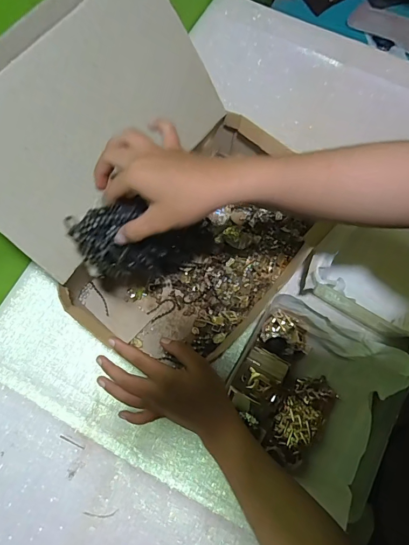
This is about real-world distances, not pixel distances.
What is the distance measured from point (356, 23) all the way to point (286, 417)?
857 millimetres

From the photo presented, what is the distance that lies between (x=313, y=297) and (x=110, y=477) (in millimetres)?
370

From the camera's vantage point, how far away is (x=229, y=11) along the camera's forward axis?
0.691 m

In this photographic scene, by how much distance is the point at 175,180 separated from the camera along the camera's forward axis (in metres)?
0.323

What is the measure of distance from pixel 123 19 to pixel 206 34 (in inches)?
12.25

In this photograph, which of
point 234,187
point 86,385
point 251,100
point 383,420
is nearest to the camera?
point 234,187

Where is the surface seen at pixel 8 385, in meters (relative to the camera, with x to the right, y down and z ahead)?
(-0.273, 0.158, 0.503)

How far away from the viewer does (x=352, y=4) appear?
2.944ft

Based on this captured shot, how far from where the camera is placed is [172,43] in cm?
45.3

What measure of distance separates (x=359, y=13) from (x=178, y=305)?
0.798m

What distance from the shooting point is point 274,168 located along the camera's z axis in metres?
0.326

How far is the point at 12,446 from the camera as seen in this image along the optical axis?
479 mm

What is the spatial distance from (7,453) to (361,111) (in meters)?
0.755

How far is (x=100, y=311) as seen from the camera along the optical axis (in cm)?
53.1

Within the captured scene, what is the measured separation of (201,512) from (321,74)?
702 millimetres

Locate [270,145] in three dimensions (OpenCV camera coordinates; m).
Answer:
(0.085, -0.166, 0.515)

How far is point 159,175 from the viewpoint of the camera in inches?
12.72

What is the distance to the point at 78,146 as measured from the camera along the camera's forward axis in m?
0.416

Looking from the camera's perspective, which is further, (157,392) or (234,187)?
(157,392)

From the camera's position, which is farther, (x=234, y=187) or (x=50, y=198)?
(x=50, y=198)

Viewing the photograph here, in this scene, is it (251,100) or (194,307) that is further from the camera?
(251,100)

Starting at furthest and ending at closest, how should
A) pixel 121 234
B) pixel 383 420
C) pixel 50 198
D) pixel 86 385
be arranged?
pixel 86 385 > pixel 383 420 > pixel 50 198 > pixel 121 234

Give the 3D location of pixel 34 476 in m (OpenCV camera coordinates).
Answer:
(-0.222, 0.267, 0.467)
